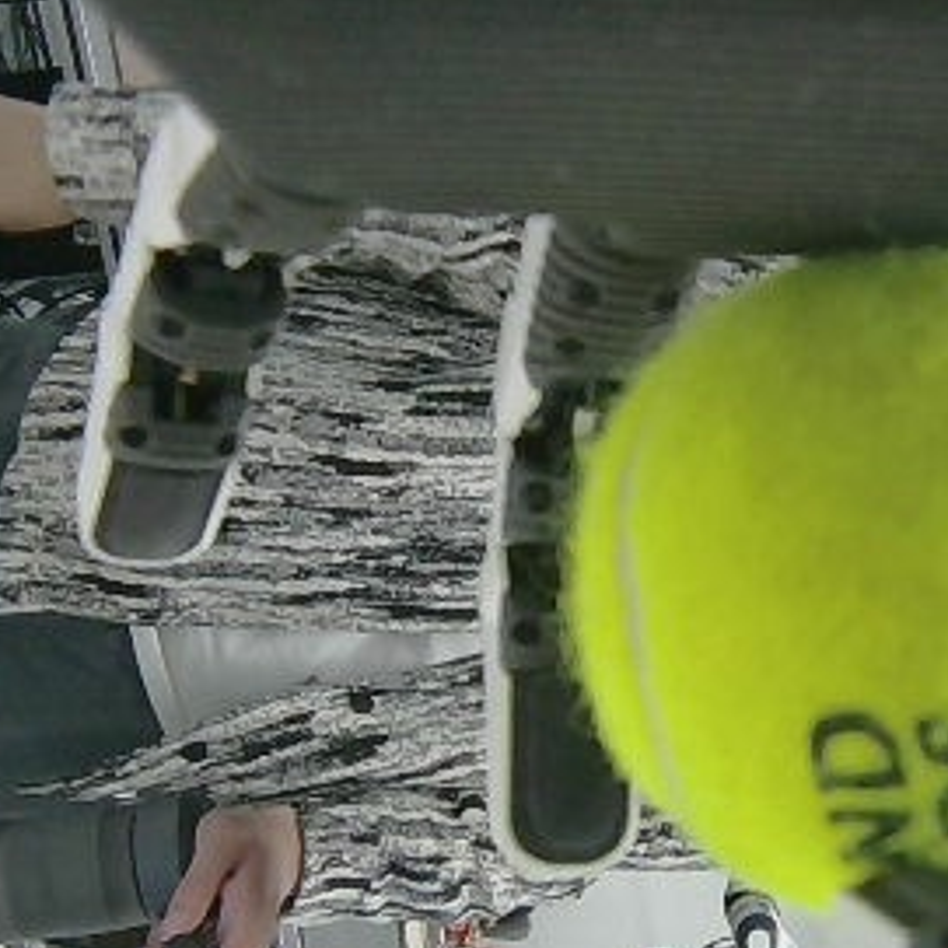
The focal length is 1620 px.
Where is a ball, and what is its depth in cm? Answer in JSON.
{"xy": [830, 508], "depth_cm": 10.2}
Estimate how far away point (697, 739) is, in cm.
11.0
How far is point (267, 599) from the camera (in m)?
1.07
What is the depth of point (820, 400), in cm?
10.3
